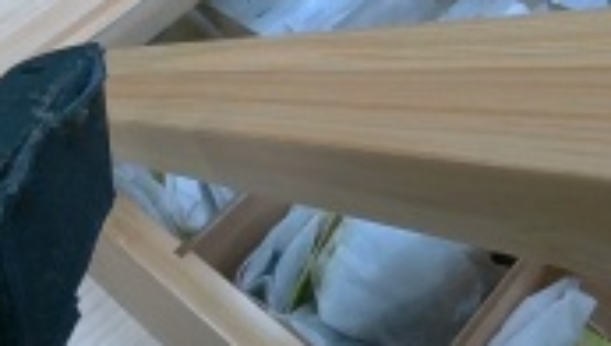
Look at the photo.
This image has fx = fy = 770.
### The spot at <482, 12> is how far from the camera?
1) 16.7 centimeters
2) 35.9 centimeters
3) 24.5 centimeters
3)

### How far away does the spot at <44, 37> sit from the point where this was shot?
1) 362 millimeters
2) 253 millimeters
1)

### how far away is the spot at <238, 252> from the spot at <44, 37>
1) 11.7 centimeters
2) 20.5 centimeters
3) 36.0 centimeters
2)

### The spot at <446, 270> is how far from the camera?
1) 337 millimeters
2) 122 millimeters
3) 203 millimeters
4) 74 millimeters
3)

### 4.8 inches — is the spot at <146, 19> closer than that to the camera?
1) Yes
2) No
2)

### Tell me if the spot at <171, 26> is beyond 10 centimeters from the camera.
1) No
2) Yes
2)

